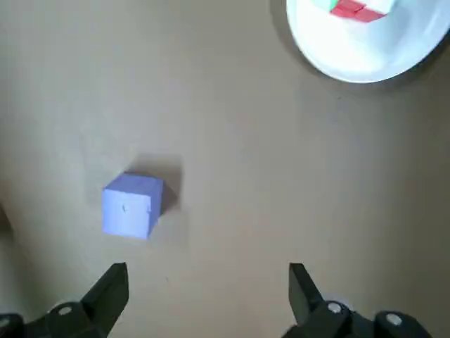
Left/right direction to push the purple block @ x=131, y=198 to the white plate @ x=350, y=51: right.
Sliding the purple block @ x=131, y=198 over to the white plate @ x=350, y=51 would move it in the image in this vertical direction: up.
